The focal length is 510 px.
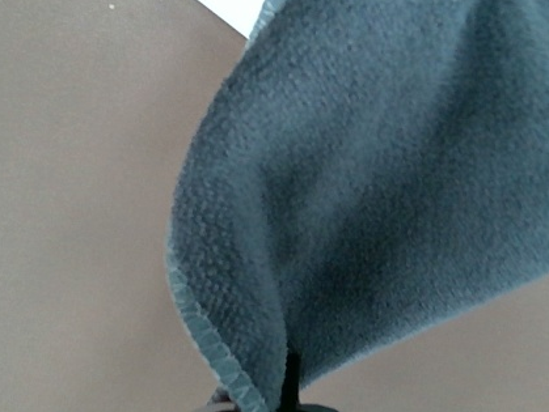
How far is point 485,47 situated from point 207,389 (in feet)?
0.807

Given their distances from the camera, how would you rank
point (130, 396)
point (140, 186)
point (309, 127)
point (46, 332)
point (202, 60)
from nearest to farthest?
point (309, 127) < point (202, 60) < point (140, 186) < point (46, 332) < point (130, 396)

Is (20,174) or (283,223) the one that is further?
(20,174)

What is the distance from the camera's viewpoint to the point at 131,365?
29.6 centimetres

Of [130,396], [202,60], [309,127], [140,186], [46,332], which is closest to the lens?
[309,127]

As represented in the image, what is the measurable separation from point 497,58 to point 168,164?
161 mm

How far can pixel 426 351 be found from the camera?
0.313 metres

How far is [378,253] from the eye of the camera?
15.3 cm

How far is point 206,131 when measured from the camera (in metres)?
0.122

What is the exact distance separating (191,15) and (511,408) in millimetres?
322

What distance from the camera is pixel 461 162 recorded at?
0.499 ft

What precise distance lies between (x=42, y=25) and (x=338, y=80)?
0.511 ft

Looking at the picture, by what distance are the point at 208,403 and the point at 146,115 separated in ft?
0.500

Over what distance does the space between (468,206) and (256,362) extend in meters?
0.078

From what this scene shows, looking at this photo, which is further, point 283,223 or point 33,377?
point 33,377

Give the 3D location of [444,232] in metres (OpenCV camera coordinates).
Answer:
(0.052, 0.008, 0.152)

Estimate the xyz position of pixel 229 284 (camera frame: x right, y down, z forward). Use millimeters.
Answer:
(-10, 19, 123)

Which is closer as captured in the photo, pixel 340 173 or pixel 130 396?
pixel 340 173

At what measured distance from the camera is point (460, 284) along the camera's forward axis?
150 millimetres

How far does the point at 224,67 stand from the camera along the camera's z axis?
0.780 ft

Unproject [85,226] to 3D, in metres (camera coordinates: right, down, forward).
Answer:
(-0.095, 0.010, 0.262)

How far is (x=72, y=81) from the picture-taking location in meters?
0.235

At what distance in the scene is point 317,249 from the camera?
151 millimetres
